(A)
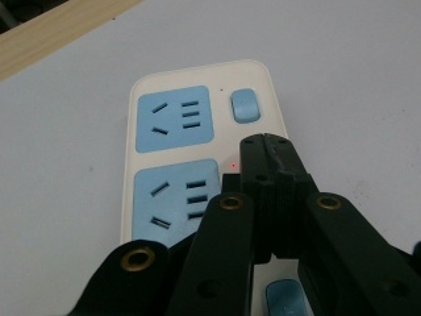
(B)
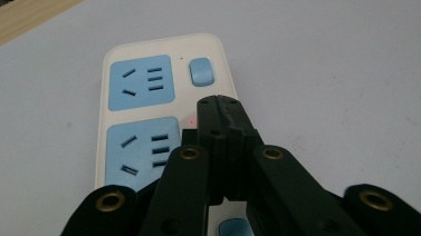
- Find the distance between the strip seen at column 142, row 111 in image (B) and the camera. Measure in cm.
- 12 cm
